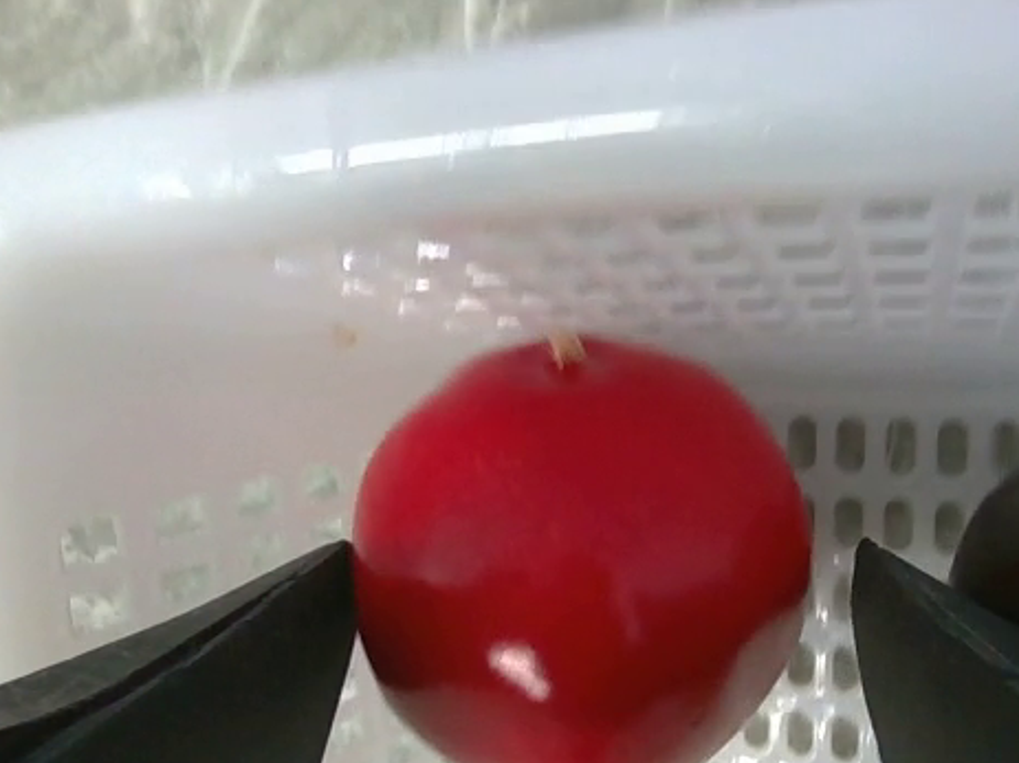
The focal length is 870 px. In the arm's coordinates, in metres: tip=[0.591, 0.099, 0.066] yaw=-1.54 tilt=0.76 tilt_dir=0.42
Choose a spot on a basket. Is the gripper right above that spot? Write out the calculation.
Basket: pixel (174, 225)
Where the gripper would land: (599, 568)
Offset right in the image ≈ -0.024 m
Offset up in the image ≈ 0.054 m
Image right, in the arm's axes = (cos(yaw), sin(yaw)) = (cos(-1.54), sin(-1.54)) = (0.031, -1.000)
Image up, in the arm's axes = (-sin(yaw), cos(yaw)) = (1.000, 0.031)
Move = offset right × image right + offset up × image up = -0.024 × (0.031, -1.000) + 0.054 × (1.000, 0.031) = (0.053, 0.026) m
Goal = tip + move = (0.591, 0.099) + (0.053, 0.026) = (0.644, 0.125) m
Length of the move = √(0.053² + 0.026²) = 0.059 m
Lined up (within 0.02 m)? 0.059 ≥ 0.02, so no
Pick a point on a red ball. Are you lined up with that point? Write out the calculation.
Red ball: pixel (571, 522)
Where the gripper would land: (599, 568)
Offset right in the image ≈ 0.008 m, ignoring height (the point only appears left of the landing spot because of the viewpoint)
Offset up in the image ≈ 0.016 m
Image right, in the arm's axes = (cos(yaw), sin(yaw)) = (cos(-1.54), sin(-1.54)) = (0.031, -1.000)
Image up, in the arm's axes = (-sin(yaw), cos(yaw)) = (1.000, 0.031)
Move = offset right × image right + offset up × image up = 0.008 × (0.031, -1.000) + 0.016 × (1.000, 0.031) = (0.016, -0.008) m
Goal = tip + move = (0.591, 0.099) + (0.016, -0.008) = (0.607, 0.091) m
Length of the move = √(0.016² + (-0.008)²) = 0.018 m
Lined up (within 0.02 m)? 0.018 < 0.02, so yes
